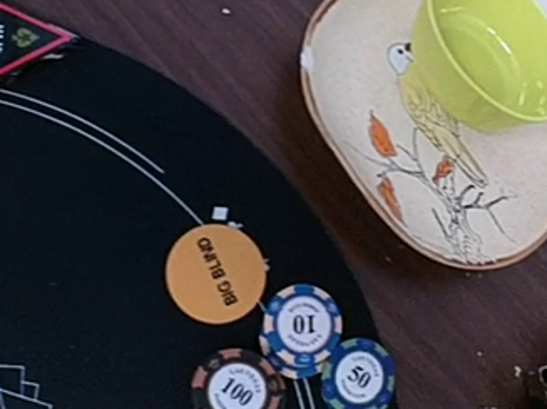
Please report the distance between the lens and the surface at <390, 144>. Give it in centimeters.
32.1 centimeters
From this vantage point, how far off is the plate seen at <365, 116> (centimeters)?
32.1 centimeters
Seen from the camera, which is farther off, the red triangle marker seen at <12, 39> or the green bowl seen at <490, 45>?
the green bowl
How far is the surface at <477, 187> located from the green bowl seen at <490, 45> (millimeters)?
98 millimeters
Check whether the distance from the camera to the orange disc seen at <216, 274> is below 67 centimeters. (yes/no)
yes
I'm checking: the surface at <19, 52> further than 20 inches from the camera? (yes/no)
no
